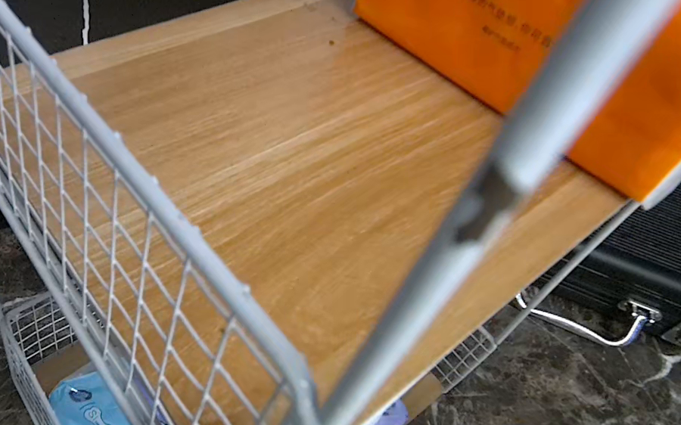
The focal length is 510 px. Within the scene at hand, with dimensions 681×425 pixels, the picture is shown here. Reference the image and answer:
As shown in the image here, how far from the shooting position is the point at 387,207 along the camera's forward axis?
202mm

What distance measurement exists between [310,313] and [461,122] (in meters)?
0.13

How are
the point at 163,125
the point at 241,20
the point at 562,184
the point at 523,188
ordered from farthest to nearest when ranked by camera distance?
the point at 241,20, the point at 562,184, the point at 163,125, the point at 523,188

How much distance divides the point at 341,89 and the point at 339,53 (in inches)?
1.18

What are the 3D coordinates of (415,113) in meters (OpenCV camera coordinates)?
(0.029, -0.040, 0.251)

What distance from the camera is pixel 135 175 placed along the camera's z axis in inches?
3.23

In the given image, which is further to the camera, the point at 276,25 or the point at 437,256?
the point at 276,25

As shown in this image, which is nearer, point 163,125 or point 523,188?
point 523,188

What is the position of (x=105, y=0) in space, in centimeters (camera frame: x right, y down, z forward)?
(-18.1, -15.8, 38.0)

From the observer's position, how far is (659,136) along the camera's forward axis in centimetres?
22.8

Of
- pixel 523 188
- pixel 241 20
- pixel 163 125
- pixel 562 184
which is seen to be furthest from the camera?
pixel 241 20

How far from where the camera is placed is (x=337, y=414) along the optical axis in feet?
0.22

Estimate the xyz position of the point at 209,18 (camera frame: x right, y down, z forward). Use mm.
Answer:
(-66, -91, 257)

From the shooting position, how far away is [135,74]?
0.21 metres

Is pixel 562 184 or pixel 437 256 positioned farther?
pixel 562 184

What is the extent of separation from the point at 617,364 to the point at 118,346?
0.54m

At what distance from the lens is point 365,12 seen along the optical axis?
0.29 meters

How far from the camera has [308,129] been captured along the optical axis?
8.70 inches

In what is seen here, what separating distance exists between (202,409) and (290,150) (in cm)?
11.0

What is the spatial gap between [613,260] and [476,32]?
37.8 cm

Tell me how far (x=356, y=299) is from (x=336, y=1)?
18.9 cm

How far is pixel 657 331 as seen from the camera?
0.60 m

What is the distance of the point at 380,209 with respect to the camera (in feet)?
0.66
